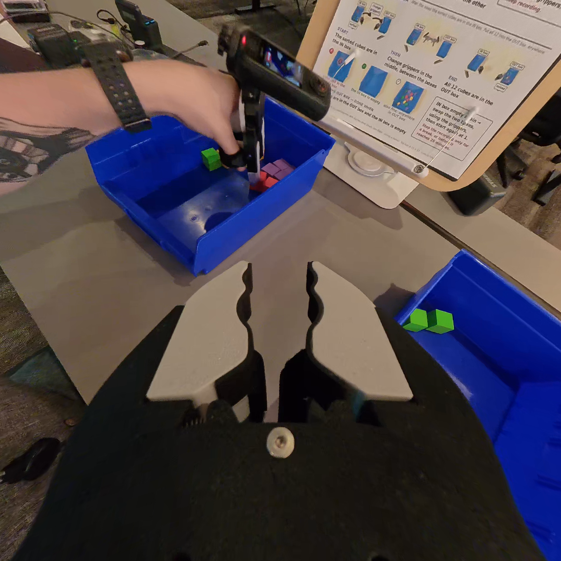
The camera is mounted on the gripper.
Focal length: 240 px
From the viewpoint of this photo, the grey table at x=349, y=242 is 415 millimeters away.
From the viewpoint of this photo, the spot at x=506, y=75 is 297 millimeters away.
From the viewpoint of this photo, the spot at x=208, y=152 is 430 millimeters away.
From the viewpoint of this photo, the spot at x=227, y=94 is 264 millimeters away.
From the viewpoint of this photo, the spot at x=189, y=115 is 259 millimeters away.
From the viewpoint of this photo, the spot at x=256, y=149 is 307 millimeters away.
